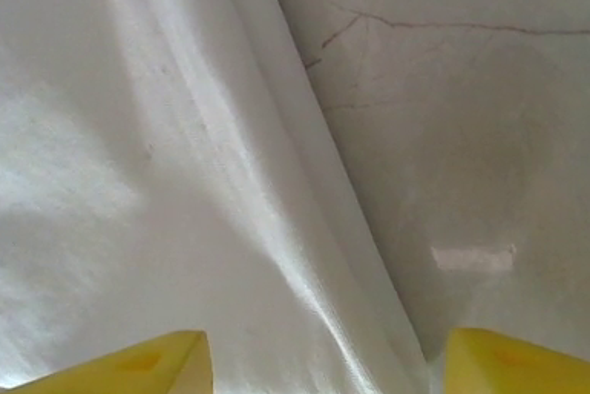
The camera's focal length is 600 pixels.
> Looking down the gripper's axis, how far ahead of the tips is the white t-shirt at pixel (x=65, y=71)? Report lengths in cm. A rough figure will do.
Still 7 cm.
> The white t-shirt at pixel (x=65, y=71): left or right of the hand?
Going by the photo, left.
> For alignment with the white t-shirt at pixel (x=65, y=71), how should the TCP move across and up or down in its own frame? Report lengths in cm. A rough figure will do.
Move 6 cm left and 2 cm up.
